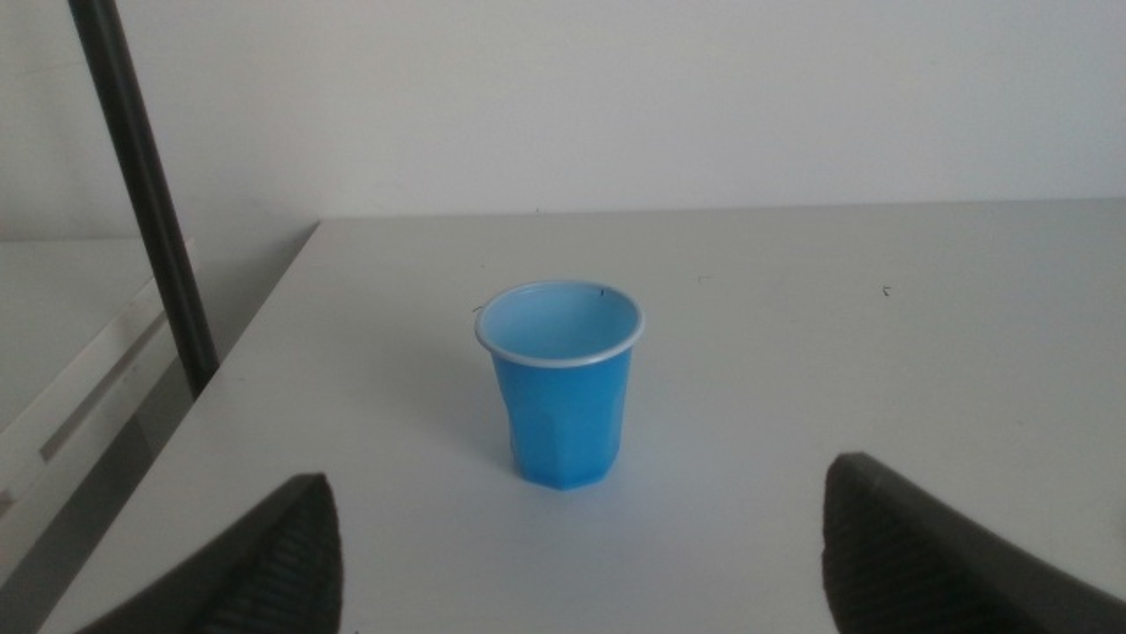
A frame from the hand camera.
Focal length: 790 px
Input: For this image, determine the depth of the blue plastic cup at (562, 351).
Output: about 38.2 cm
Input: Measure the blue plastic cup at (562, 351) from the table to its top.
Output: about 7.6 cm
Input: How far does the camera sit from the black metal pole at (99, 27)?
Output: about 36.9 cm
